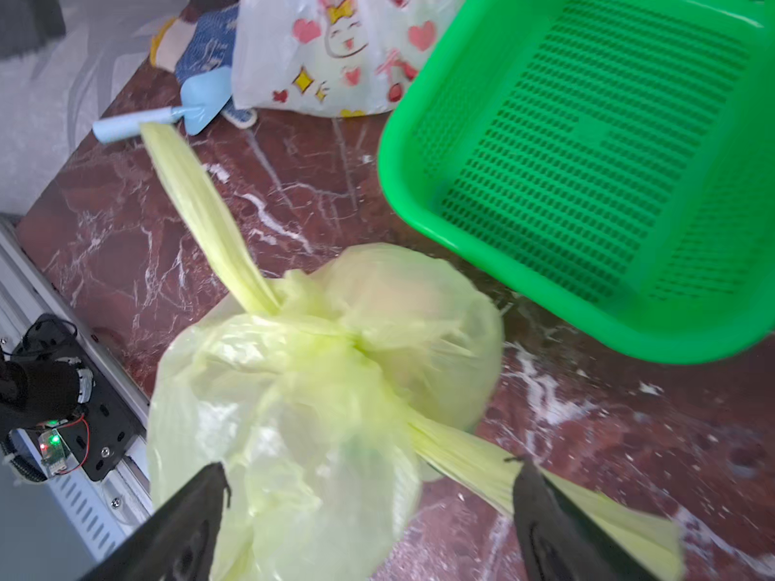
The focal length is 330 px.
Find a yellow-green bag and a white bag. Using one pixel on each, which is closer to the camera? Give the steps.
Yellow-green bag: at (333, 376), depth: about 14.6 cm
White bag: at (326, 57), depth: about 32.5 cm
Comparison: 14.6 < 32.5
Answer: yellow-green bag
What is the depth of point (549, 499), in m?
0.08
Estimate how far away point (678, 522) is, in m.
0.25
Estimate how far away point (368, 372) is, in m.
0.15
